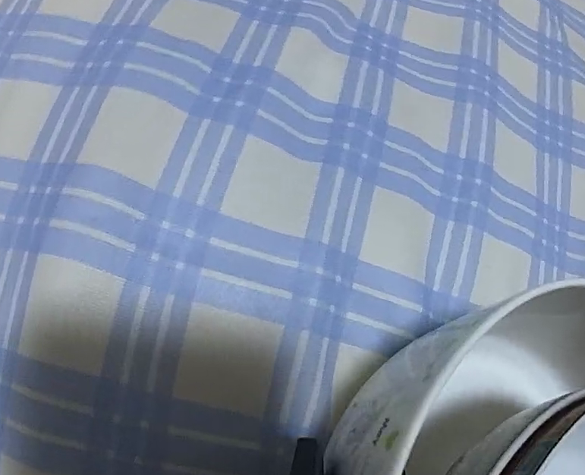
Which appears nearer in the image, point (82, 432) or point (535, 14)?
point (82, 432)

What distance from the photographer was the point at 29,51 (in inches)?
5.70

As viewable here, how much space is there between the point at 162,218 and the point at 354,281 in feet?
0.209

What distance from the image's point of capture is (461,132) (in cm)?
18.7

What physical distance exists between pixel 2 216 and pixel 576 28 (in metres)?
0.325

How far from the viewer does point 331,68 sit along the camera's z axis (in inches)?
7.02

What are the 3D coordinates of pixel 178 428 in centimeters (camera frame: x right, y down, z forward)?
(-3.3, 5.2, 12.1)

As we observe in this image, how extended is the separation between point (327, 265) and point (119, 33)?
0.115 meters

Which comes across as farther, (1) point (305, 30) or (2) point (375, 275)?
(1) point (305, 30)

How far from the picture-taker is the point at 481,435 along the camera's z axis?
5.57 inches

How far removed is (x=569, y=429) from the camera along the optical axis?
86mm

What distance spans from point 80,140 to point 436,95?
142 mm

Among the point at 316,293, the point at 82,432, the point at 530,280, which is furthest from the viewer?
the point at 530,280

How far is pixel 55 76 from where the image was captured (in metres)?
0.144

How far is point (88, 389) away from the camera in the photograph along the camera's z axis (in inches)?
4.64

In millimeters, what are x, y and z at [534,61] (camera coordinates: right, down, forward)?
(126, -104, 220)

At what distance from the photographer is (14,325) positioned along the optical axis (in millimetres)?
118

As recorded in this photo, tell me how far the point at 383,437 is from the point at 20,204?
0.408 feet

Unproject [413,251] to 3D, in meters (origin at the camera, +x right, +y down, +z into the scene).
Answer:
(0.042, 0.004, 0.160)

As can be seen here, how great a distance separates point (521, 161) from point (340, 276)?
0.109m

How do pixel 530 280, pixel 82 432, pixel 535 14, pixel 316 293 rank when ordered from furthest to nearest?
pixel 535 14 → pixel 530 280 → pixel 316 293 → pixel 82 432

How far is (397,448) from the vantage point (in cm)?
8.4
